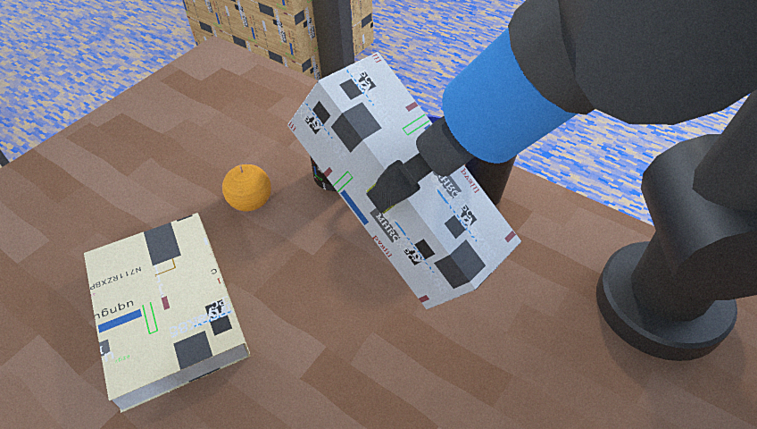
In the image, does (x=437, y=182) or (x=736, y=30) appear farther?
(x=437, y=182)

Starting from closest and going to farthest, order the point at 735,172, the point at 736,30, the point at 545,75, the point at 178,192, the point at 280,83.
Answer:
the point at 736,30 < the point at 545,75 < the point at 735,172 < the point at 178,192 < the point at 280,83

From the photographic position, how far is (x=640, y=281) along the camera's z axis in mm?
578

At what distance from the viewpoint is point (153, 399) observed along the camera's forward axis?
0.569 m

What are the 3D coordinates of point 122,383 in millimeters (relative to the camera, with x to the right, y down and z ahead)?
(-253, 168, 548)

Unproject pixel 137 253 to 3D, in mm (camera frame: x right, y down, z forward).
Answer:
(-285, 46, 653)

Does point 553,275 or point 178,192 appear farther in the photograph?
point 178,192

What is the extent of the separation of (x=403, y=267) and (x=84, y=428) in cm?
36.2

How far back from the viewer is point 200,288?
619 millimetres

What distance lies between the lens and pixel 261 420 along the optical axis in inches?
21.69

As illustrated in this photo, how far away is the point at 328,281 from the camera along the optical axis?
2.156 feet

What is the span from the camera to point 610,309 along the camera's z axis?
0.593 meters

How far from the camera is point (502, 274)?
25.81 inches

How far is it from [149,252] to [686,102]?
575 millimetres

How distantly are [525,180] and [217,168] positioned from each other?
1.417 ft

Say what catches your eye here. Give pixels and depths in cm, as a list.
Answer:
- book [162,312]: 60.0 cm

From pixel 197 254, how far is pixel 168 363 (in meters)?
0.137

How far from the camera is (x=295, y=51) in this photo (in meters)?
2.210
